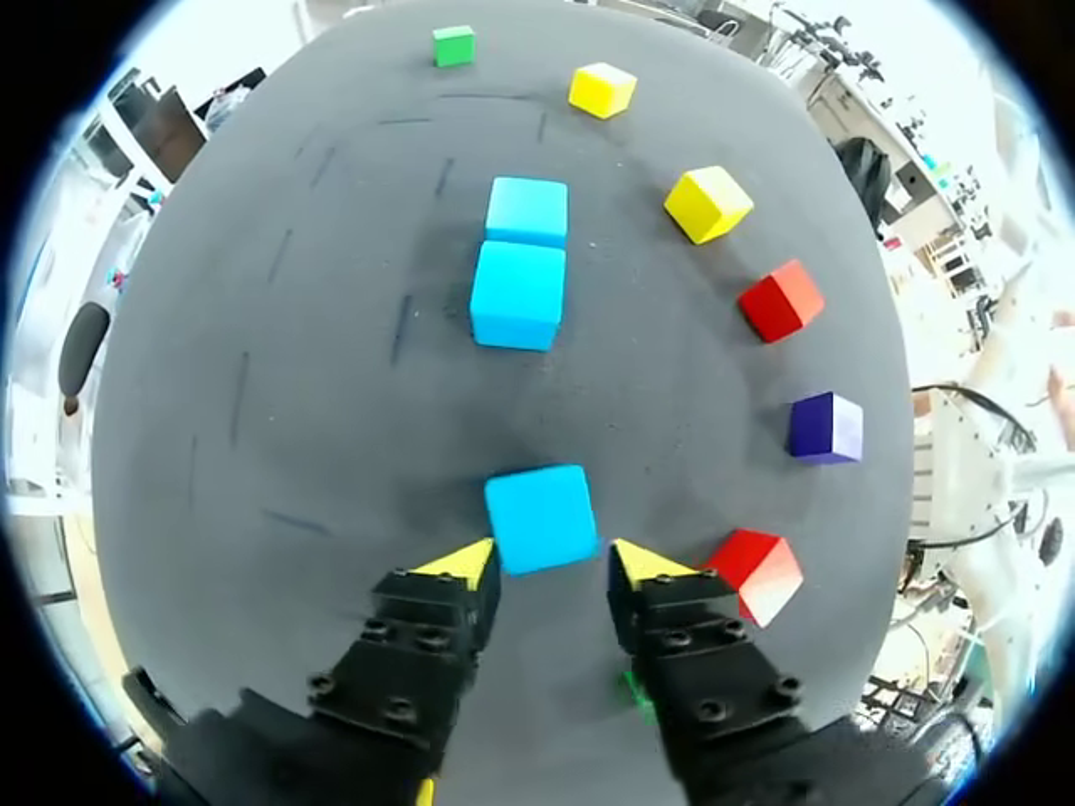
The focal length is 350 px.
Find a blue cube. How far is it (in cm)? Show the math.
Pixel: (541, 512)
Opposite edges: (493, 529), (591, 508)
Apparent span = sqrt((591 - 493)^2 + (529 - 508)^2) = 100 px
True span ≈ 3.1 cm
Depth = focal length * true span / apparent span = 350 * 3.1 / 100 = 10.8 cm
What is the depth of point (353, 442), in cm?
12.5
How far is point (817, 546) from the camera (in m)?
0.148
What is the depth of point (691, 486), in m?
0.142
